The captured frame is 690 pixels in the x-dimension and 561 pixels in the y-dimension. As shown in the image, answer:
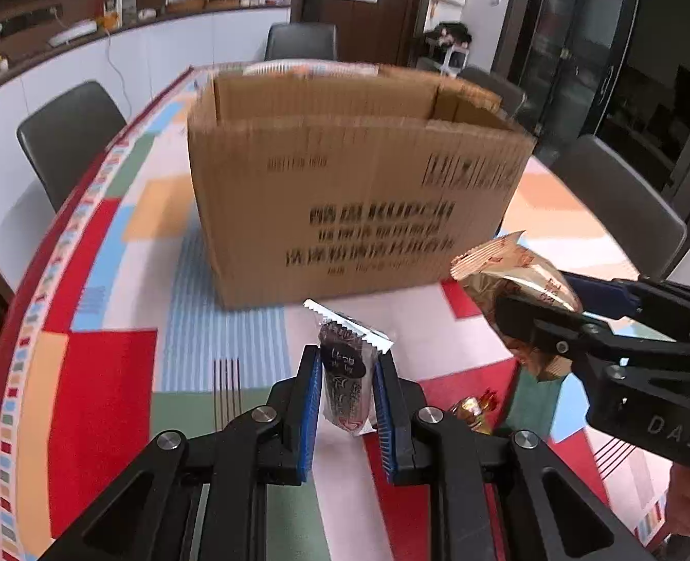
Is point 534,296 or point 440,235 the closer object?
point 534,296

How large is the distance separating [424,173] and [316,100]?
0.145 m

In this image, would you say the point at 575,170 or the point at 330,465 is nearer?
the point at 330,465

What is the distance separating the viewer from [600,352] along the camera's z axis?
0.076 metres

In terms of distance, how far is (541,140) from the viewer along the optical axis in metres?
1.414

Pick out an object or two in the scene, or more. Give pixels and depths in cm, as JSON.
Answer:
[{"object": "dark wrapper", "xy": [345, 384], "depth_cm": 11.2}]

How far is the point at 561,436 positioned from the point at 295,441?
23.8 cm

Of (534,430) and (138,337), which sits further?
(138,337)

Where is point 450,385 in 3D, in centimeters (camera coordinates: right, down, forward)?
(7.9, 7.9, 22.0)

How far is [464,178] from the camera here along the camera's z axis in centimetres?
19.1

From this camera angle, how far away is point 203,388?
0.196 meters

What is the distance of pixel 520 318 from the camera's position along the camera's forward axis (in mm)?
117

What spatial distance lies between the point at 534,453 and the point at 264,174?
0.165 meters

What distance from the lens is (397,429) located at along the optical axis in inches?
2.90

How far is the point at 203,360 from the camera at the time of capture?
211mm

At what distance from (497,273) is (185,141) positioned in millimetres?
492

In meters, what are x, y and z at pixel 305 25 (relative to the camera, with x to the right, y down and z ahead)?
(-0.213, -1.341, 1.263)

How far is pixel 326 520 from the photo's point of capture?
15.0 cm
